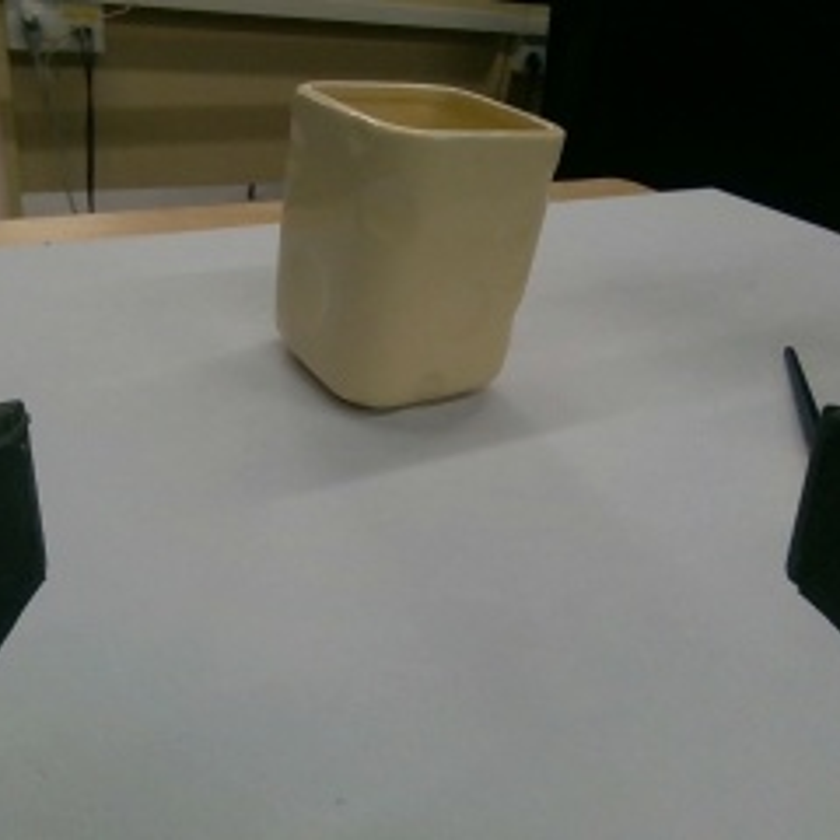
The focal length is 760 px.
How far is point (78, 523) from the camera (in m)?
0.239
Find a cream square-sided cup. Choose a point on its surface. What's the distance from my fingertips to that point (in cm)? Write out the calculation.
Where the fingertips would meet: pixel (403, 433), depth: about 11.2 cm
Cream square-sided cup: pixel (421, 162), depth: about 24.8 cm
Ahead = object depth - fingertip depth = 24.8 - 11.2 = 13.6 cm
Right of the fingertips: about 1.8 cm
Down from the fingertips: about -8.6 cm
Total distance = sqrt(ahead^2 + right^2 + down^2) = sqrt(13.6^2 + 1.8^2 + (-8.6)^2) = 16.2 cm
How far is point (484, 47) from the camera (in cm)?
185.0
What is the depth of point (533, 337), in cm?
38.9
